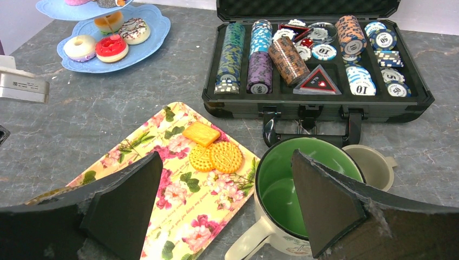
**what sideways move puts the gripper in line with the green-lined mug near (x=277, y=229)?**
4.5cm right

**How far should the end effector advance along its axis to be level with the yellow biscuit near (x=203, y=135)?**
~14.2cm

**Euclidean distance, fingertips → the case near (x=346, y=108)?**
~25.6cm

**how much left or right till im lined up with the yellow biscuit near (x=203, y=135)**
3.7cm left

**How much does the wrist need to advance for the fingertips to be even with the tray near (x=198, y=208)?**
~3.7cm

**How much distance separates the camera from the green-lined mug near (x=277, y=229)?**
~20.3cm

